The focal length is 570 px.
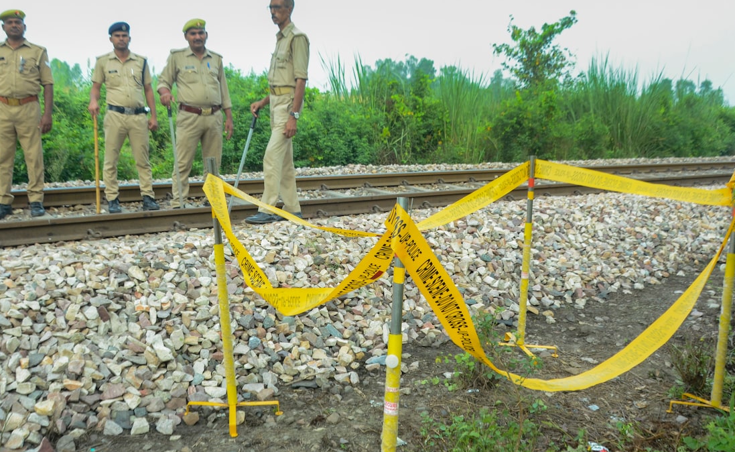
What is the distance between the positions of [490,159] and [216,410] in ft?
38.6

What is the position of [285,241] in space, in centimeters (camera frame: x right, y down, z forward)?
(-75, 14, 511)

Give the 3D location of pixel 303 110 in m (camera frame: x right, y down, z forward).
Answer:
(-1.47, -2.66, 13.06)

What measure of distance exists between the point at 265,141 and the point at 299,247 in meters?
6.98

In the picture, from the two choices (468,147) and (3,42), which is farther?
(468,147)

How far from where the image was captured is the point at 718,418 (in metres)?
3.26

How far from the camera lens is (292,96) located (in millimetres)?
6368

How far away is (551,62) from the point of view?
1750cm

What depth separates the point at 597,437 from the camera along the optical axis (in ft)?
10.7

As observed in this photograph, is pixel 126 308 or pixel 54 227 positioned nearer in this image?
pixel 126 308

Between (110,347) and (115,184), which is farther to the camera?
(115,184)

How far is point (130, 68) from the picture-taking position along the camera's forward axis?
23.9 ft

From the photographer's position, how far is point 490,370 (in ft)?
12.3

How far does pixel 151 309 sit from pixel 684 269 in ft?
18.5

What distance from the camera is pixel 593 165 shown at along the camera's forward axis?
1252 centimetres

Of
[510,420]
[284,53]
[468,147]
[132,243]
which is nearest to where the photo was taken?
[510,420]

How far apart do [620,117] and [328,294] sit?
15907 millimetres

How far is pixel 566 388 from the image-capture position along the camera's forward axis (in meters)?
3.06

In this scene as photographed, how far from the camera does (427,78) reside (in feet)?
46.2

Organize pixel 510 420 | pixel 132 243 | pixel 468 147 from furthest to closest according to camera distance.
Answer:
1. pixel 468 147
2. pixel 132 243
3. pixel 510 420

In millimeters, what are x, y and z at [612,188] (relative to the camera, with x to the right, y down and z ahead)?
(1525, -231, 3572)

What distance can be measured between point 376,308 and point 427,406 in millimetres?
1202

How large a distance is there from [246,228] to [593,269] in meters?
3.60
